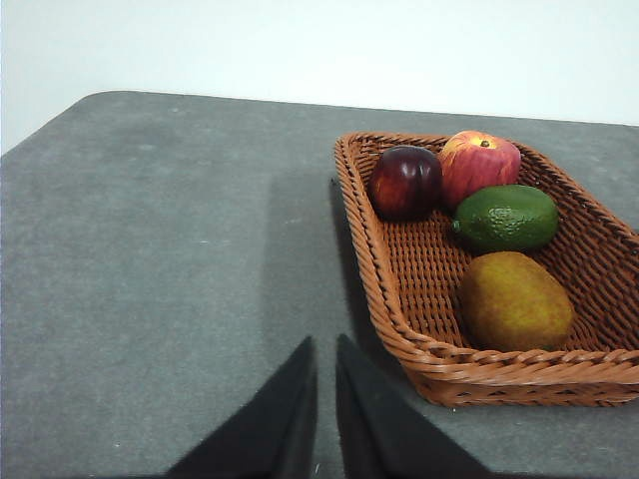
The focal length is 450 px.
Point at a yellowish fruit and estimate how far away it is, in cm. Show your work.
Pixel: (515, 300)
Opposite edges: (459, 302), (569, 300)
Apparent span = √((569 − 459)² + (302 − 300)²) = 110 px
Real span ≈ 6.3 cm
Distance from the camera = focal length × real span ÷ apparent span = 450 × 6.3 ÷ 110 = 25.8 cm
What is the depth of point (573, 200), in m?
0.358
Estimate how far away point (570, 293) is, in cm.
32.6
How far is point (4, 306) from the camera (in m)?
0.285
